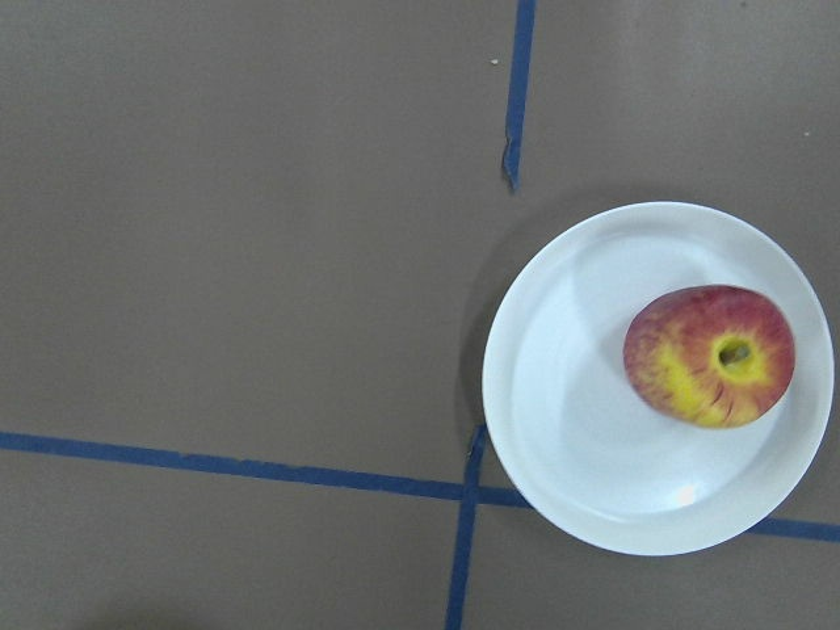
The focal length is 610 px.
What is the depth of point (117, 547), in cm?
35.4
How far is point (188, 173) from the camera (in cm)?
34.8
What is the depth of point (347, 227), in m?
0.348
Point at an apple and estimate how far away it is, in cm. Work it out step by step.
Position in the image: (710, 353)
Endpoints: (709, 285), (709, 427)
Apparent size = 427 − 285 = 142 px
True size ≈ 6.7 cm
Distance = focal length × true size / apparent size = 610 × 6.7 / 142 = 28.8 cm
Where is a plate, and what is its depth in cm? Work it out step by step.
Position in the image: (639, 482)
Endpoints: (657, 202), (657, 554)
Apparent size = 554 − 202 = 352 px
True size ≈ 19.3 cm
Distance = focal length × true size / apparent size = 610 × 19.3 / 352 = 33.4 cm
